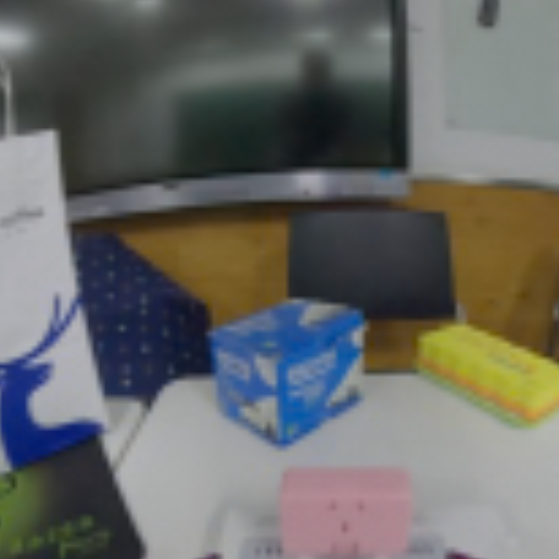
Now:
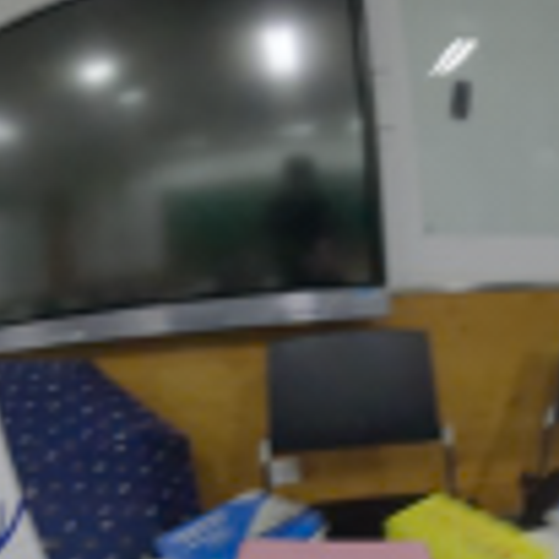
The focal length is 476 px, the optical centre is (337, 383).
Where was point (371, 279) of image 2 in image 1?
[394, 162]
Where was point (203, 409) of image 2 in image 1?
[220, 284]
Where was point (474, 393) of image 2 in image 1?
[486, 283]
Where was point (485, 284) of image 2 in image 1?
[503, 180]
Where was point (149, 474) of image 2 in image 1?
[169, 337]
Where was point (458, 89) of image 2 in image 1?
[486, 1]
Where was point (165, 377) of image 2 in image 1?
[185, 251]
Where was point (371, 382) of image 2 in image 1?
[390, 257]
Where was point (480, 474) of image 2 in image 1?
hidden
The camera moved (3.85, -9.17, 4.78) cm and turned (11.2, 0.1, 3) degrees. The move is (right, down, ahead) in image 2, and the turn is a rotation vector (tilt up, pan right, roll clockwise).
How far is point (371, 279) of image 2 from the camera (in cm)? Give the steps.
In image 1: (394, 162)
Lens distortion: too large to triangulate
Depth ≈ 128.4 cm
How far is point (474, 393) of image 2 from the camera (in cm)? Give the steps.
In image 1: (486, 283)
Lens distortion: too large to triangulate
Depth ≈ 150.4 cm
